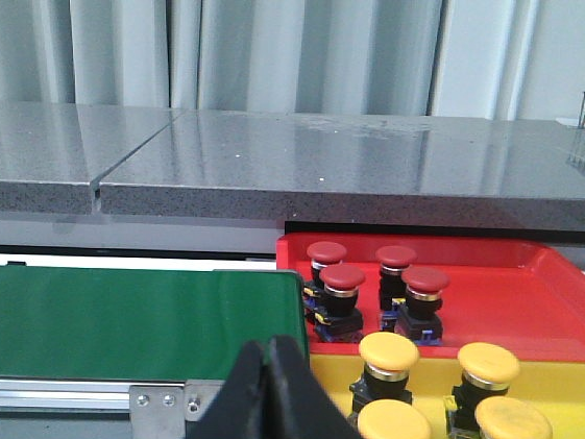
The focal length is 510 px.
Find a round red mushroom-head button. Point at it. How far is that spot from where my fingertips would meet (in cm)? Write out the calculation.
Where the fingertips would meet: at (277, 379), depth: about 11.7 cm
Round red mushroom-head button: at (341, 276), depth: about 42.7 cm
Ahead = object depth - fingertip depth = 42.7 - 11.7 = 31.0 cm
Right of the fingertips: about 6.1 cm
Down from the fingertips: about 0.0 cm
Distance = sqrt(ahead^2 + right^2 + down^2) = sqrt(31.0^2 + 6.1^2 + 0.0^2) = 31.6 cm
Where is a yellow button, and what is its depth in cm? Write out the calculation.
Pixel: (391, 351)
Edge pixels: (359, 345), (418, 357)
Apparent size = sqrt((418 - 359)^2 + (357 - 345)^2) = 60 px
True size: about 3.7 cm
Depth = focal length * true size / apparent size = 510 * 3.7 / 60 = 31.4 cm
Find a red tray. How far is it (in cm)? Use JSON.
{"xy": [516, 296], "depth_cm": 55.9}
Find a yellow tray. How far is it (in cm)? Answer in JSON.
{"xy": [565, 390], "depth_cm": 40.0}
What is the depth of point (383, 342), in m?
0.339
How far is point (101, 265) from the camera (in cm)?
61.7
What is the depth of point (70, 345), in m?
0.341
